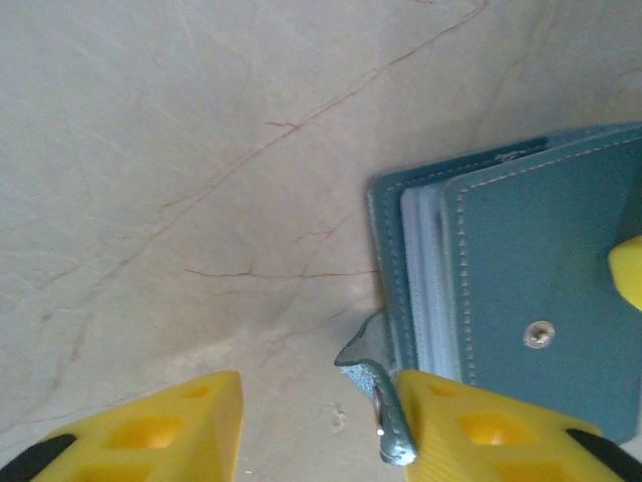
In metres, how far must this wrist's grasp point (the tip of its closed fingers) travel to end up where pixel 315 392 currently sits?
0.031

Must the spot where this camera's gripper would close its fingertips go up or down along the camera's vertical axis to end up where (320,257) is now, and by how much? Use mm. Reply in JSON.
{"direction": "up", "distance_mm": 31}

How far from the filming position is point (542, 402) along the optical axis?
12.2 centimetres

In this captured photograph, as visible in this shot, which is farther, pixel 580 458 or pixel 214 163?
pixel 214 163

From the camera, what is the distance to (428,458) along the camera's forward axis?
72mm

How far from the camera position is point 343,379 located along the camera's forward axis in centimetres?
12.3

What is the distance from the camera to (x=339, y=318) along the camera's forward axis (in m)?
0.116

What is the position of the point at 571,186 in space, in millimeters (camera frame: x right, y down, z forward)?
(66, -14, 100)

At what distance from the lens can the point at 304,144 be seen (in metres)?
0.100

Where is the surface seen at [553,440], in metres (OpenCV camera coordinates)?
(0.037, 0.031, 0.061)

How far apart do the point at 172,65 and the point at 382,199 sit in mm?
61

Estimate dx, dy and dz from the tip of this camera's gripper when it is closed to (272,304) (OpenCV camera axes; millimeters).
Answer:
(-13, -18, 17)

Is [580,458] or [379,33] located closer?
[580,458]

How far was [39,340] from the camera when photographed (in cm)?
9.6

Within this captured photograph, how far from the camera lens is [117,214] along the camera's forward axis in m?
0.093

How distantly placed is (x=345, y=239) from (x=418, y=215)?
0.021 metres

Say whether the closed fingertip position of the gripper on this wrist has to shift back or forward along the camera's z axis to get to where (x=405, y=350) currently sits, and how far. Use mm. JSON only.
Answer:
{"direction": "forward", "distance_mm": 25}

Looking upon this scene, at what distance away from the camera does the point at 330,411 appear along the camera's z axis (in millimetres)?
125

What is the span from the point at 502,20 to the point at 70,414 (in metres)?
0.155

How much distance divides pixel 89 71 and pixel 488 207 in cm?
9.6

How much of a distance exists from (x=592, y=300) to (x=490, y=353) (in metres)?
0.035

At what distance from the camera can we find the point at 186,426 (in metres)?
0.067

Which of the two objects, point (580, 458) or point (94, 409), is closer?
point (580, 458)

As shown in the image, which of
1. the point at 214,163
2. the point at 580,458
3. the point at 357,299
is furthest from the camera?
the point at 357,299

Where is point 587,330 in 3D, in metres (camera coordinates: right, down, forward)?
(0.082, 0.027, 0.117)

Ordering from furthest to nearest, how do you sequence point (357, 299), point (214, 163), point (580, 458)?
point (357, 299), point (214, 163), point (580, 458)
